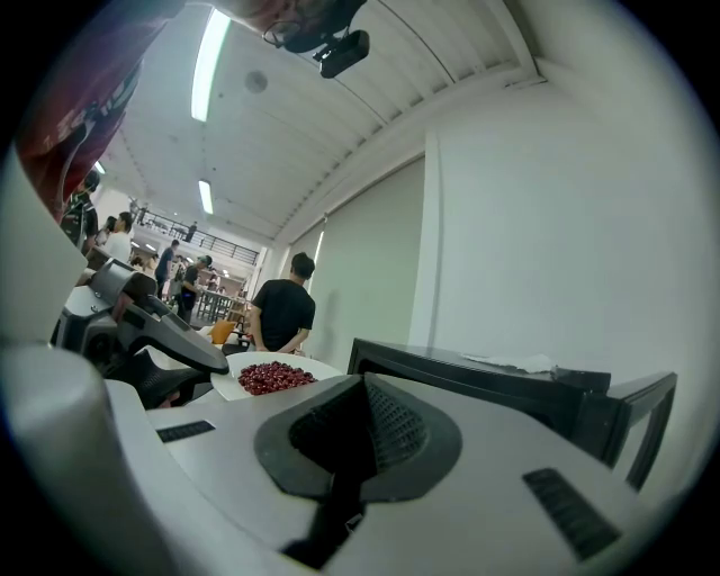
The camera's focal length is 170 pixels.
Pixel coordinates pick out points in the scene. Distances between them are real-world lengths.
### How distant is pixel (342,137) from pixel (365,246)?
About 1.50 meters apart.

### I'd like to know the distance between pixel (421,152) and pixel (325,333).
About 2.08 meters, straight-line.

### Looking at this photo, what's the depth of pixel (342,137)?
1.69 meters.

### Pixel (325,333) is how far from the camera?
Looks like 1.64 meters.

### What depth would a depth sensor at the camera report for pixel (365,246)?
It's 1.60 meters away.

